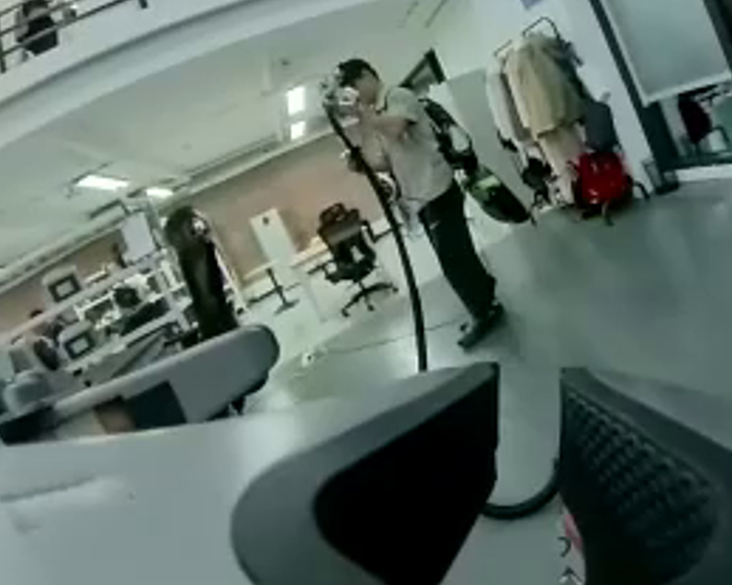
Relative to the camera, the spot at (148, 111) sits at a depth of 3.62 meters.
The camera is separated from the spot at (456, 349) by 2.21 meters.
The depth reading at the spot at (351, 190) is 6.88 meters.
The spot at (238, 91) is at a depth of 4.19 meters.
